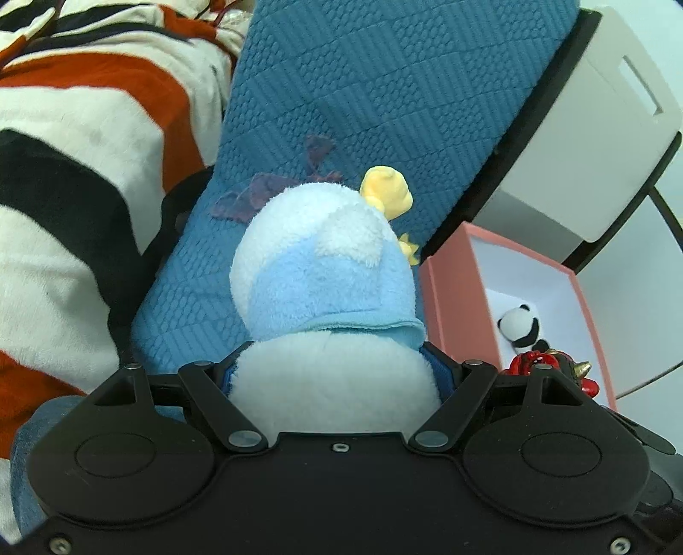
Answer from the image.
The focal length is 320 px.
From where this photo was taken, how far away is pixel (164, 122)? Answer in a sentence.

Looking through the camera, pixel (164, 122) is about 12.5 in away.

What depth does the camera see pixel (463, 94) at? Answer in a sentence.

Along the camera's viewing axis, pixel (463, 94) is 12.9 in out.

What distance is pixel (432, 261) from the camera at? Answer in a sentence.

Seen from the camera, pixel (432, 261) lies at a depth of 21.1 in.

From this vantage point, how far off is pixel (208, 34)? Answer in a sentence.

In camera coordinates, pixel (208, 34) has a depth of 16.4 in.

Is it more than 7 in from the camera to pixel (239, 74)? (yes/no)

yes

